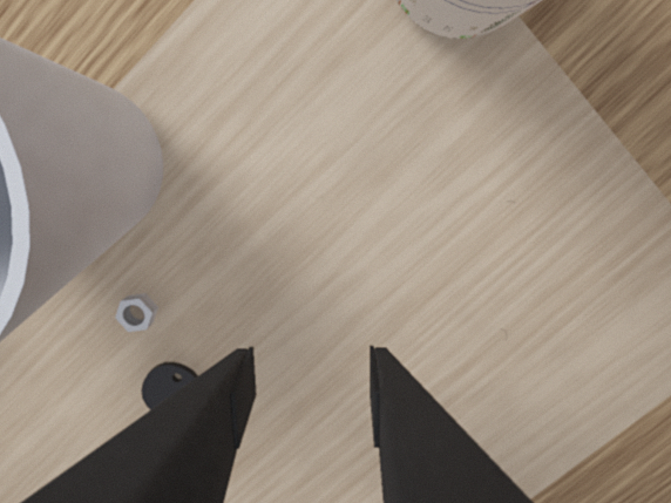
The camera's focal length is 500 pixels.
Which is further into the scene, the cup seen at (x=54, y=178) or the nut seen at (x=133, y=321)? The nut
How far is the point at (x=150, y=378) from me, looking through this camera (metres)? 0.208 metres
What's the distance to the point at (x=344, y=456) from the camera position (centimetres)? 21.8 centimetres
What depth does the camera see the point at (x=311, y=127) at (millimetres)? 185 millimetres
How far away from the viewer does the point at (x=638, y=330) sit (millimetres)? 200 millimetres
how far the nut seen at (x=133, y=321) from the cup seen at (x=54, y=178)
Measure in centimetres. 11.1 centimetres
